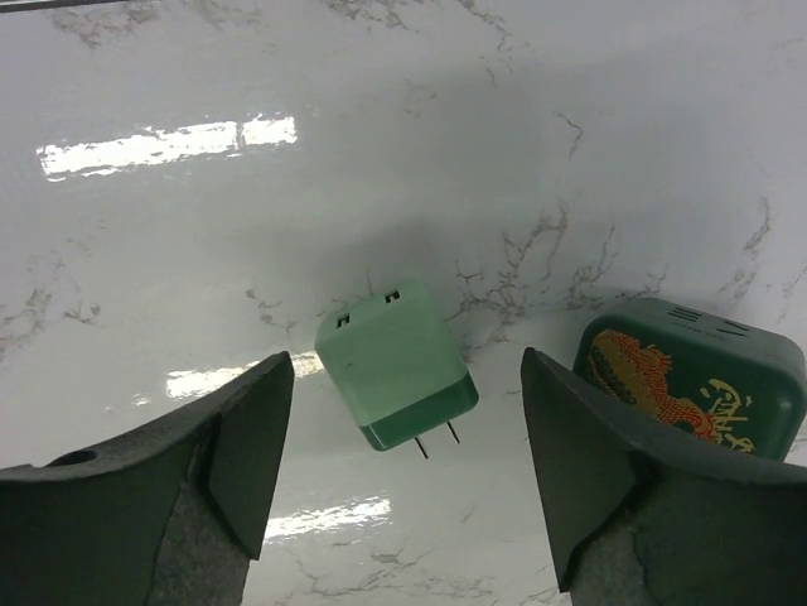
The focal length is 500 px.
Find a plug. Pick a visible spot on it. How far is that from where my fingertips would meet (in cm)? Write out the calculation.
Where the fingertips would meet: pixel (405, 366), depth ≈ 14.9 cm
Plug: pixel (387, 352), depth ≈ 15.5 cm
Ahead = object depth − fingertip depth = 15.5 − 14.9 = 0.6 cm
Right of the fingertips ≈ -0.6 cm
Down from the fingertips ≈ -0.4 cm
Straight-line distance = √(ahead² + right² + down²) = √(0.6² + (-0.6)² + (-0.4)²) = 0.9 cm
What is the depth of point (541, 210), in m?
0.174
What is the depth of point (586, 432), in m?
0.095
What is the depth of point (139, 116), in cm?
15.0
